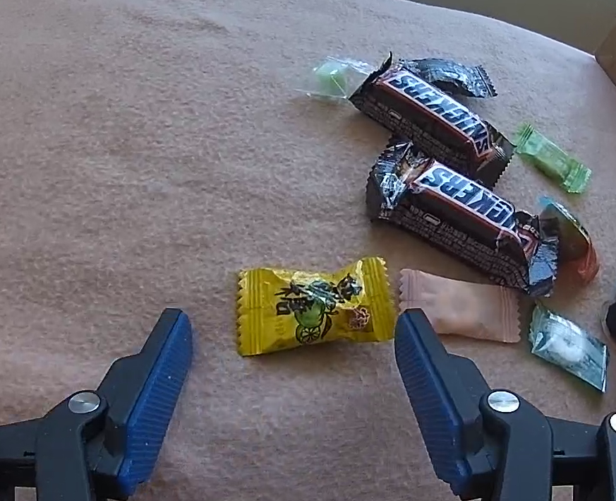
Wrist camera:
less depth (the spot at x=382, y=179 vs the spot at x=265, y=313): the spot at x=265, y=313
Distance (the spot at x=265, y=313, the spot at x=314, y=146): 78 millimeters
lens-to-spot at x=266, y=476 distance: 105 millimeters
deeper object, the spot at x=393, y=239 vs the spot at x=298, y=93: the spot at x=298, y=93
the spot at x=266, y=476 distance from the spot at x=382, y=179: 110 millimeters
